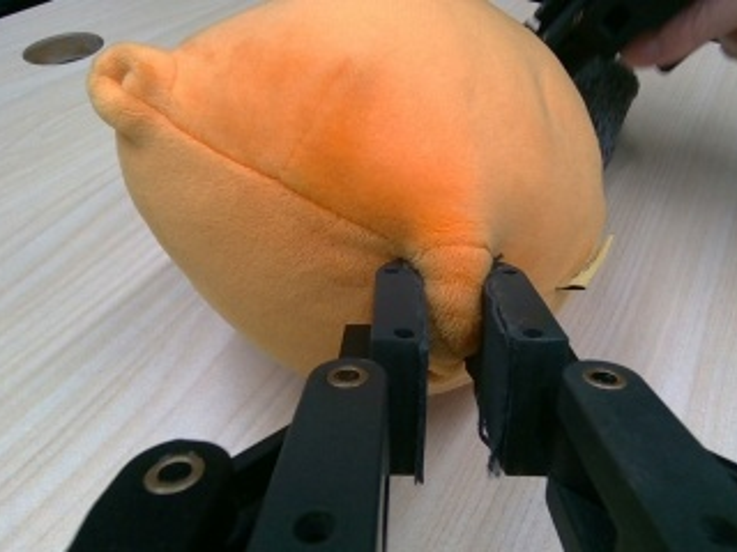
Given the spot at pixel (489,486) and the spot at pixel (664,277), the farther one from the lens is the spot at pixel (664,277).
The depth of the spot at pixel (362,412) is 63mm.
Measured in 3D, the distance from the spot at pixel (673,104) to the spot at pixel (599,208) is 192mm.
